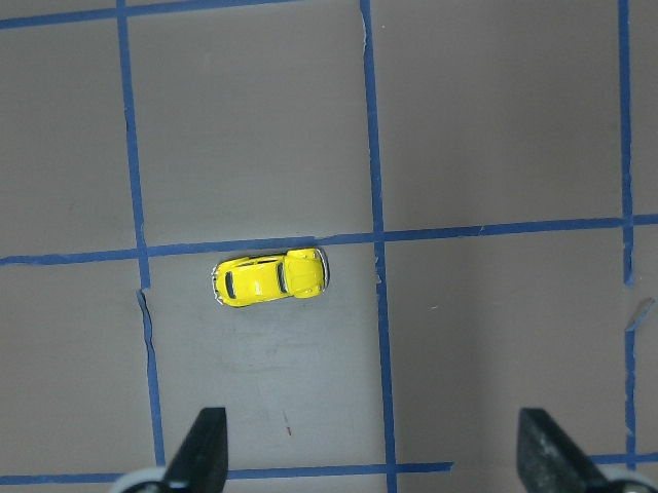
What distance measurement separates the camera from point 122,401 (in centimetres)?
49.9

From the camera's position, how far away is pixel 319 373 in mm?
489

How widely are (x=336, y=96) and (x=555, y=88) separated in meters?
0.211

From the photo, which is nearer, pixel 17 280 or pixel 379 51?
pixel 379 51

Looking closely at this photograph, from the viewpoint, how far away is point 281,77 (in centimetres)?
46.8

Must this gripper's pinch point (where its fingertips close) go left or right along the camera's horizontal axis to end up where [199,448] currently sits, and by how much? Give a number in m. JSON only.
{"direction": "left", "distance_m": 0.046}

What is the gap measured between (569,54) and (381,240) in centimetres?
25.2

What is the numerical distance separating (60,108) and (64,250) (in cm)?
14.4

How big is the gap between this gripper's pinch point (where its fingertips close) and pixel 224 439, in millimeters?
48

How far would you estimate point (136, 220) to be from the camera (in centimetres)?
48.5

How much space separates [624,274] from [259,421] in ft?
1.299

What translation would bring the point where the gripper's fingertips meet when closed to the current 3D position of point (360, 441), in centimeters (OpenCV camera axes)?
(1.6, 14.4, 33.1)

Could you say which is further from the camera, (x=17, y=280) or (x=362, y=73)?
(x=17, y=280)

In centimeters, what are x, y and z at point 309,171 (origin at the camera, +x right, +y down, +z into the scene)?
(-2.4, -7.5, 47.4)

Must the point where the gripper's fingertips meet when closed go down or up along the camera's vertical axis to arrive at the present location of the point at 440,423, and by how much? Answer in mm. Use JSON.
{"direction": "down", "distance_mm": 124}

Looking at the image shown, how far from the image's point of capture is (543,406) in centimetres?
48.0

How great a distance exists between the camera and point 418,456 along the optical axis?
0.489 metres

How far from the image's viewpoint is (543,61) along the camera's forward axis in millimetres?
456

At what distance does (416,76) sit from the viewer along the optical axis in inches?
18.21

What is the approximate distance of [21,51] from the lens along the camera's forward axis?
0.478 m

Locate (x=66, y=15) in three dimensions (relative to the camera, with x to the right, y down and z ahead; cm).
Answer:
(-26.7, -23.0, 47.3)

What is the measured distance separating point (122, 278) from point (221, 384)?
0.150m

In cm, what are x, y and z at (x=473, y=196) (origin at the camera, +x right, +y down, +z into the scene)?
(13.8, -4.8, 46.8)

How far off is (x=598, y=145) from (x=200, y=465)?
473 millimetres
